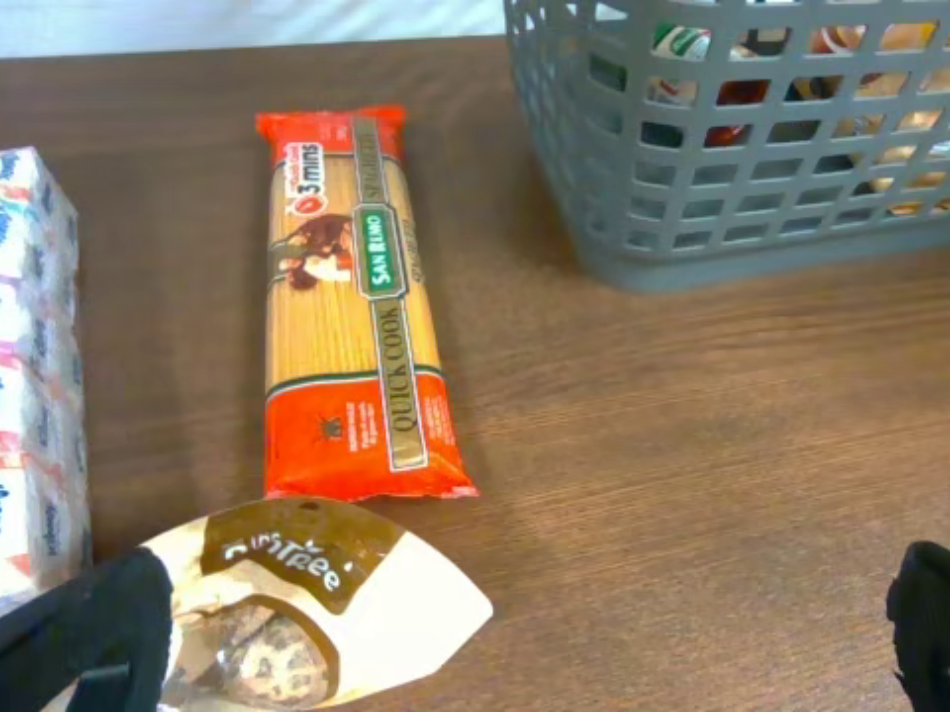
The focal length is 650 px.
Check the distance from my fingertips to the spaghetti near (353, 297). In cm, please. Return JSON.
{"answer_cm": 27.6}

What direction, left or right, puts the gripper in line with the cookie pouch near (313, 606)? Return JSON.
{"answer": "left"}

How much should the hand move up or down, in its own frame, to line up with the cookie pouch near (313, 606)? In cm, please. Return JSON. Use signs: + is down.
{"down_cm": 10.0}

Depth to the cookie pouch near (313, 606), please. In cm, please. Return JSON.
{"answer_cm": 21.8}

